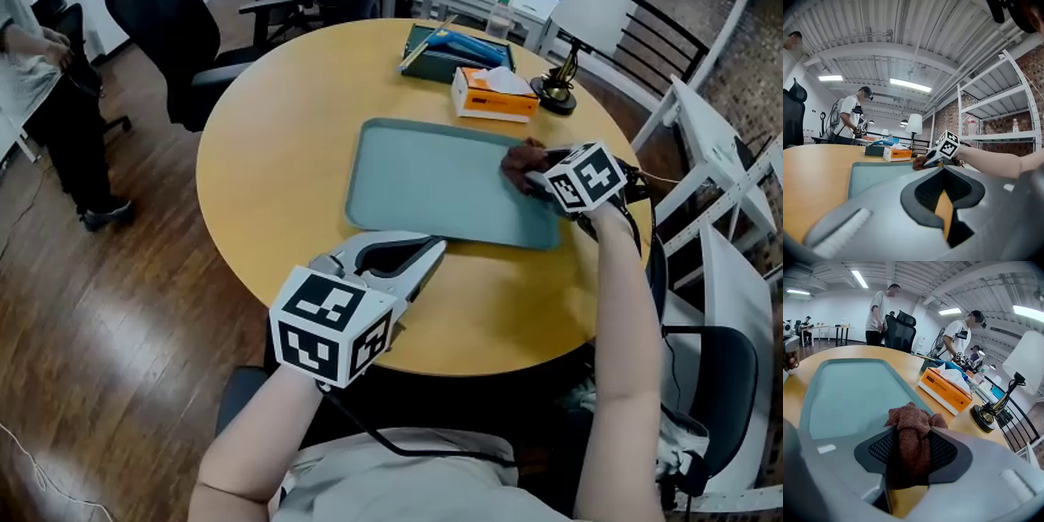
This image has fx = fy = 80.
Input: How far does the tray near x=848, y=393 lie from the point of view of this shot? Use inches. Just the number.
Output: 5.5
Input: How far is it from the cloth near x=911, y=424 over to the tray near x=848, y=393? Use inches. Just the number.
Output: 6.1
Input: How far back from the lens is the cloth near x=911, y=424? Use inches. Just the number.
Output: 3.1
Input: Measured from the camera, is the surface at x=925, y=324 farther than the surface at x=966, y=405? Yes or no?
Output: Yes
Input: quick check: the surface at x=878, y=410 or the surface at x=863, y=326 closer to cam?
Output: surface at x=878, y=410
Input: From where the camera is, is the surface at x=956, y=379 the more distant one compared to the surface at x=897, y=359? Yes or no?
Output: No
